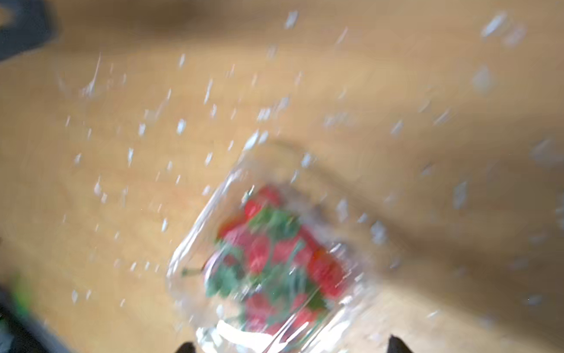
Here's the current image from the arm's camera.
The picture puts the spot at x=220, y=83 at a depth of nine inches.
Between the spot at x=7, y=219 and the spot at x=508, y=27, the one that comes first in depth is the spot at x=508, y=27.
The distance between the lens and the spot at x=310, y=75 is eight inches.
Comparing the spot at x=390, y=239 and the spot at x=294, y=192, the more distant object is the spot at x=294, y=192.
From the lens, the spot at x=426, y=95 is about six inches away.
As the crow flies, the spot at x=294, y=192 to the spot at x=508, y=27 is five inches.
